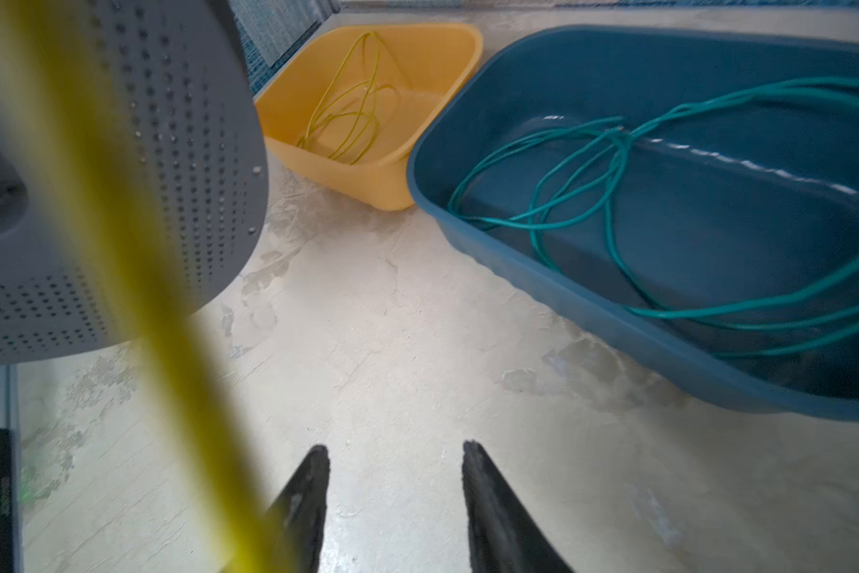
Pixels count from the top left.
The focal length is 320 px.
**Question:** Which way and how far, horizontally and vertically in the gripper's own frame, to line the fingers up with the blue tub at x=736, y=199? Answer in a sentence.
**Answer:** Aligning the claw with the blue tub at x=736, y=199 in the gripper's frame takes 21 cm right and 4 cm up.

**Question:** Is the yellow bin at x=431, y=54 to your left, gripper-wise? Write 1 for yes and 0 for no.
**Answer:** 0

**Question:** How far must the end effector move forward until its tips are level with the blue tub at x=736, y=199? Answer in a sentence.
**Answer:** In the gripper's forward direction, the gap from the tips to the blue tub at x=736, y=199 measures 13 cm.

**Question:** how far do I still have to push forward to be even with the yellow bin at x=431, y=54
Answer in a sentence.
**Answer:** To be level with the yellow bin at x=431, y=54, the gripper must still advance 31 cm.

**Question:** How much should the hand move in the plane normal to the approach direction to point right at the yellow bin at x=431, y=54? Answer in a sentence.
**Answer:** The in-plane displacement from the gripper axis to the yellow bin at x=431, y=54 amounts to 4 cm right and 13 cm up.

